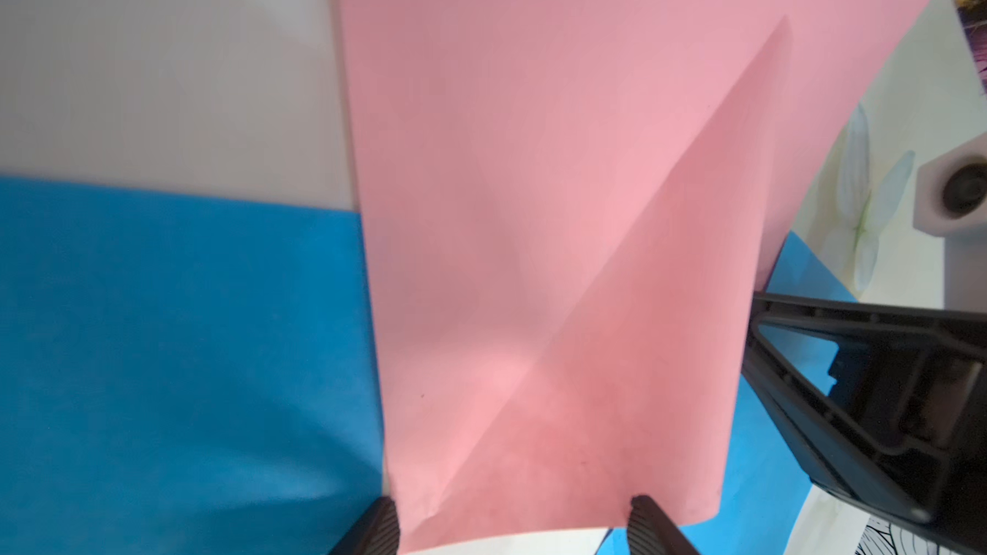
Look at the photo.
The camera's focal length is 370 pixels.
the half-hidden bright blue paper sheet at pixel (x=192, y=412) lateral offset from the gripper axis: left 58mm
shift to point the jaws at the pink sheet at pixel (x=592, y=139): right 17mm / up 82mm
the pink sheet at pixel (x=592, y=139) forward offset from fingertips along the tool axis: 29mm
